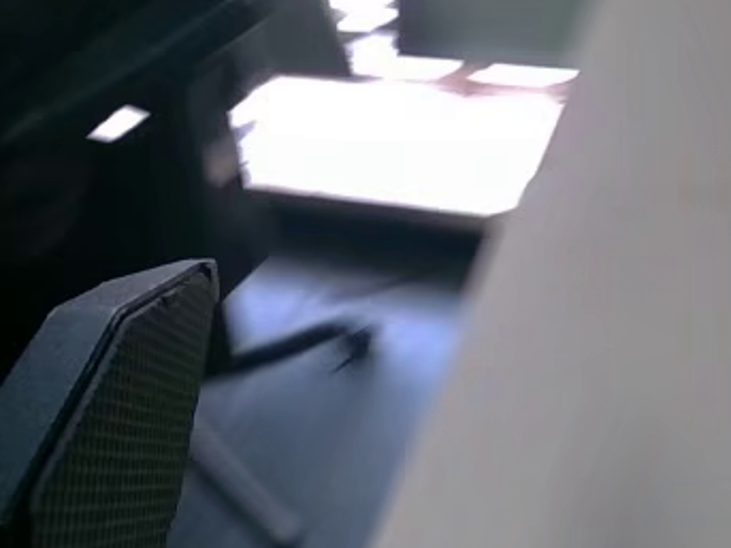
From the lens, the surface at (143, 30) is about 32.2 in away.
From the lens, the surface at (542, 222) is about 13.9 in away.
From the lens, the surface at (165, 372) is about 3.4 in away.
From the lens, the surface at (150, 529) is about 3.2 in away.
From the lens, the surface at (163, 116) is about 32.2 in away.
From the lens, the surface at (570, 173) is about 14.9 in away.
